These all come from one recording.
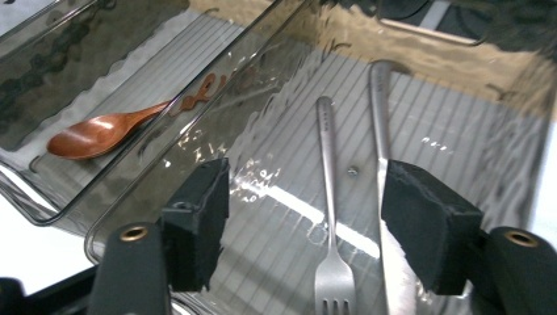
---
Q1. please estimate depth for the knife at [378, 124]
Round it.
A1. The knife at [378, 124] appears at a camera distance of 22 centimetres.

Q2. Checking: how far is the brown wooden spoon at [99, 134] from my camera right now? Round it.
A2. From where the picture was taken, the brown wooden spoon at [99, 134] is about 23 centimetres away.

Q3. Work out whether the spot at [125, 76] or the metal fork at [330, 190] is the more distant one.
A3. Of the spot at [125, 76] and the metal fork at [330, 190], the more remote from the camera is the spot at [125, 76].

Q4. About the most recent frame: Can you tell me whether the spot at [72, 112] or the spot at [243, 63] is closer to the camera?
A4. Of the spot at [72, 112] and the spot at [243, 63], the one in front from the camera's view is the spot at [243, 63].

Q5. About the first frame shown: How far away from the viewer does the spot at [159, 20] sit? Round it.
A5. From the lens, the spot at [159, 20] is about 31 centimetres away.

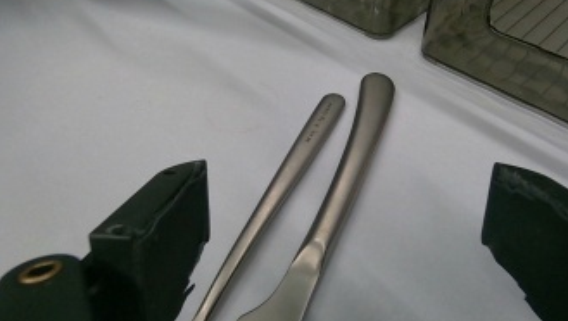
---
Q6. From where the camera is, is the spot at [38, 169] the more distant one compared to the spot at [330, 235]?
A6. Yes.

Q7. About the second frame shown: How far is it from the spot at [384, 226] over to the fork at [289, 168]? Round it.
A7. Going straight from the spot at [384, 226] to the fork at [289, 168] covers 5 centimetres.

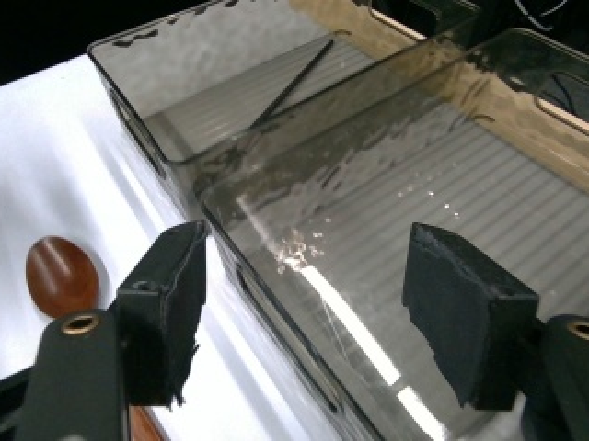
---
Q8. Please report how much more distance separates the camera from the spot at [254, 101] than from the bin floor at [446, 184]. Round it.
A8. From the camera, the spot at [254, 101] is more distant than the bin floor at [446, 184] by 6 centimetres.

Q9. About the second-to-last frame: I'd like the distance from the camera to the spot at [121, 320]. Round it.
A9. Looking through the camera, the spot at [121, 320] is about 7 centimetres away.

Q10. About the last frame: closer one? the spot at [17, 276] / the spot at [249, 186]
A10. Weighing the spot at [17, 276] against the spot at [249, 186] for camera distance, the nearer is the spot at [249, 186].

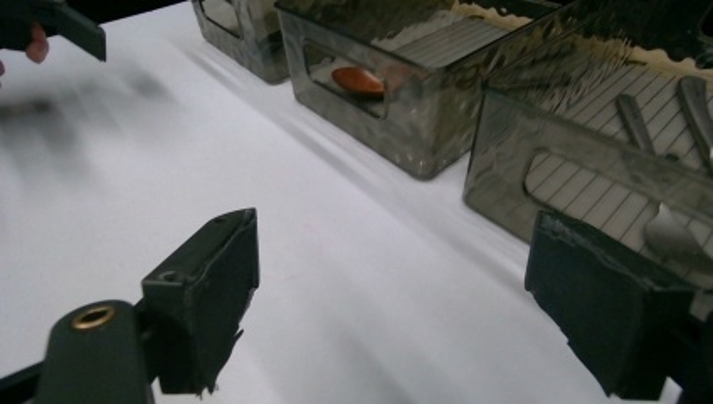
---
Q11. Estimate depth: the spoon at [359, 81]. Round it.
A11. Looking through the camera, the spoon at [359, 81] is about 29 centimetres away.

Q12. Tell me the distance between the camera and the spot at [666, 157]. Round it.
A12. Measured from the camera, the spot at [666, 157] is 24 centimetres away.

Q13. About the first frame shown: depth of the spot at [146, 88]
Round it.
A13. The depth of the spot at [146, 88] is 28 centimetres.

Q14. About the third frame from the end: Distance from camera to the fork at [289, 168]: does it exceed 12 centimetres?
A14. Yes.

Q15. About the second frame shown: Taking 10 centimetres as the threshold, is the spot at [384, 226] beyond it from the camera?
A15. Yes.

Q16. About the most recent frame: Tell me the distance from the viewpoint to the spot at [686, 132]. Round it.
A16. The depth of the spot at [686, 132] is 25 centimetres.

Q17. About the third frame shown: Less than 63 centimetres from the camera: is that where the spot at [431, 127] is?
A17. Yes.

